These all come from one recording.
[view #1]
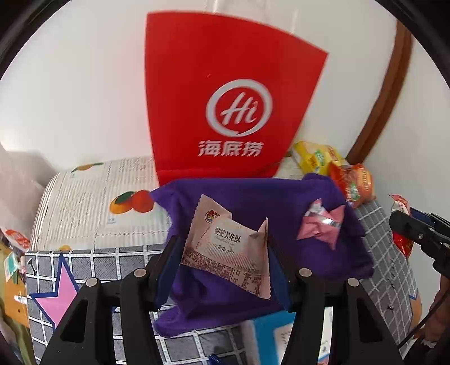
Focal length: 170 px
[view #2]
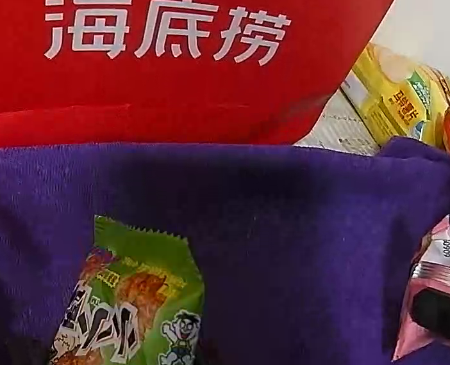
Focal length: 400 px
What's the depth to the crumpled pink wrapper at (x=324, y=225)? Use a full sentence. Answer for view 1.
The distance between the camera and the crumpled pink wrapper at (x=324, y=225) comes out to 9.4 inches.
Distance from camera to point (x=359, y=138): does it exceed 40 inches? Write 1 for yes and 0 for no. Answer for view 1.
0
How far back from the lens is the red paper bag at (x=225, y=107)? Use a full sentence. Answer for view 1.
Relative to the camera, the red paper bag at (x=225, y=107) sits at a depth of 7.5 inches.
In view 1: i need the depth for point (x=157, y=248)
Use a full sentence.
In camera coordinates, point (x=157, y=248) has a depth of 8.8 inches.
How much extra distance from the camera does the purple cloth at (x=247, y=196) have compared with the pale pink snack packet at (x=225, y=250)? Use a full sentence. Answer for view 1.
The additional distance from the camera to the purple cloth at (x=247, y=196), beyond the pale pink snack packet at (x=225, y=250), is 7.5 inches.
